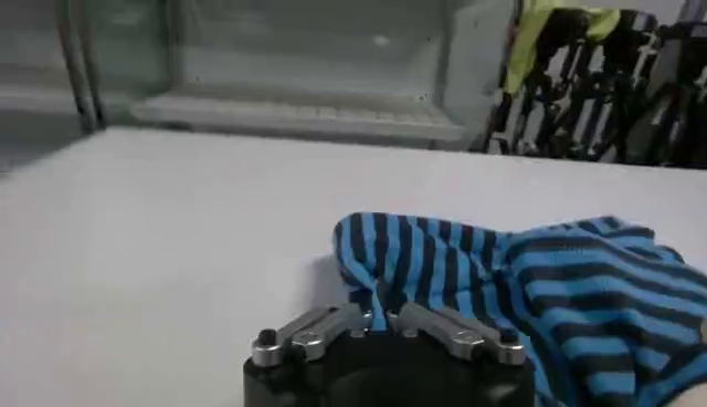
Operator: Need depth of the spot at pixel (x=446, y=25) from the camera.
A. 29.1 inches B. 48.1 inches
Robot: B
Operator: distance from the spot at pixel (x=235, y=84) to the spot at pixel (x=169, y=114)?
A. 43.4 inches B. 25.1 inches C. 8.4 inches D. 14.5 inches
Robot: D
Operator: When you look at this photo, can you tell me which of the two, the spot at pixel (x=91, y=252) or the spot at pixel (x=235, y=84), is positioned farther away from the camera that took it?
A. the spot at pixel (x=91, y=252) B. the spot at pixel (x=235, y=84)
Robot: B
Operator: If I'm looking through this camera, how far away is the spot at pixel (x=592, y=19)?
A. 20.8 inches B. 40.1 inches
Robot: B
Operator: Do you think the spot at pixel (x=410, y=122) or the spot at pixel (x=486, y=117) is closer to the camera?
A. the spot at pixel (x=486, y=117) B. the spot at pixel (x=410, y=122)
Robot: A
